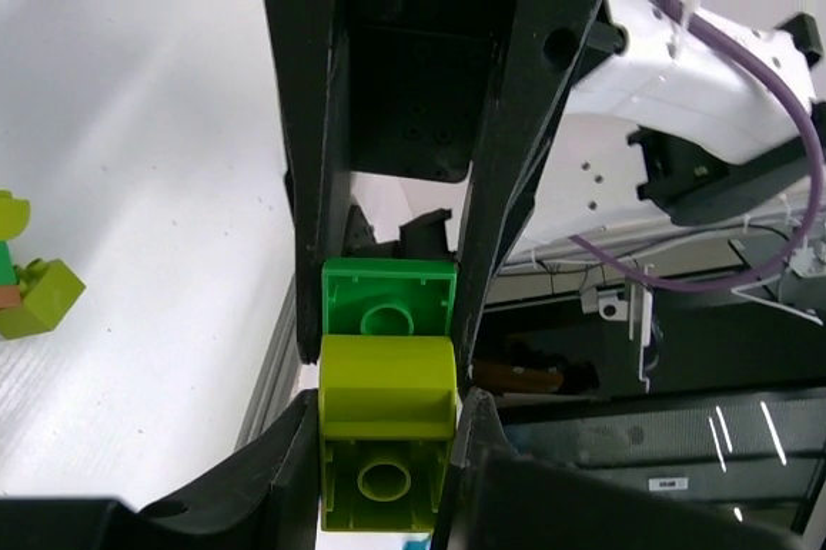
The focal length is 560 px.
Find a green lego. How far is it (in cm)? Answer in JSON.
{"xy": [371, 295], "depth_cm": 13.6}
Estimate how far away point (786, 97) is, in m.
0.32
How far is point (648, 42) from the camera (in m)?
0.27
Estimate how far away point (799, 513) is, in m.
3.96
